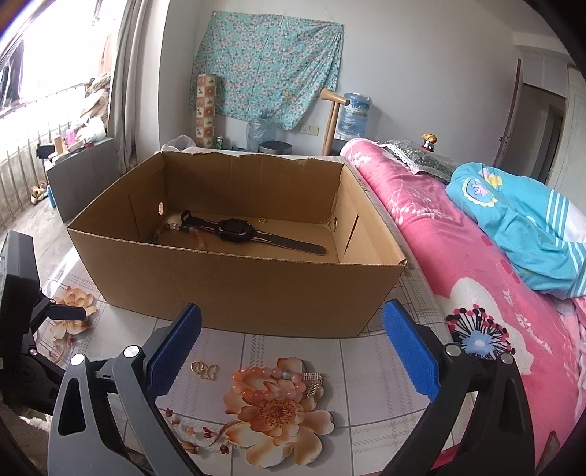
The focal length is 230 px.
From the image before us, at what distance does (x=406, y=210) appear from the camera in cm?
42.6

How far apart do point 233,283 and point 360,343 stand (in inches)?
5.86

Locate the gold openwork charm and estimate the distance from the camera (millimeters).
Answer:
(204, 369), 173 millimeters

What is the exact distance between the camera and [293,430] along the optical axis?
13.9 cm

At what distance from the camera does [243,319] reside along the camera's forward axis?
19.0 cm

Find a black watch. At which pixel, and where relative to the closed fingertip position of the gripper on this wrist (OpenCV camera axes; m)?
[234, 230], offset (-0.080, -0.053, 0.182)

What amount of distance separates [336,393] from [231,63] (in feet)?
7.379

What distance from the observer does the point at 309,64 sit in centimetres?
150.4

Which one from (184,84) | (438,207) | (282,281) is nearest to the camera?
(282,281)

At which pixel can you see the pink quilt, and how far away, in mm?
(457, 264), 289 mm

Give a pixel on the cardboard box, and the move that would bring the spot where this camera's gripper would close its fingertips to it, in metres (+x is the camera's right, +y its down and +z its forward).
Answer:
(234, 278), offset (-0.040, -0.011, 0.022)

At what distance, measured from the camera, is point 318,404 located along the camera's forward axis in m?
0.161

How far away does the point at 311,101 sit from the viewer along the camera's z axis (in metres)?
1.704

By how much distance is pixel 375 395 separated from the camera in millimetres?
164

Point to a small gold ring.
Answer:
(262, 220)

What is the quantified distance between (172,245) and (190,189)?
0.330 feet

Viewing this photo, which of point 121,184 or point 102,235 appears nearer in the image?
point 102,235

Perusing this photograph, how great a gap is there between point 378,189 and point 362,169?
0.500ft

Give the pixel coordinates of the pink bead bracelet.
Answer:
[273, 385]

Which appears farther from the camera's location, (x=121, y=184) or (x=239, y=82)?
(x=239, y=82)

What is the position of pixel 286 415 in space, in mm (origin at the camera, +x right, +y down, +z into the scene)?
(-3, 147, 150)

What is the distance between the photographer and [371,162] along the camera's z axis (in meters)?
0.638

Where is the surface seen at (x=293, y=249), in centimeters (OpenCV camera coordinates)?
(0.5, 1.0, 31.8)
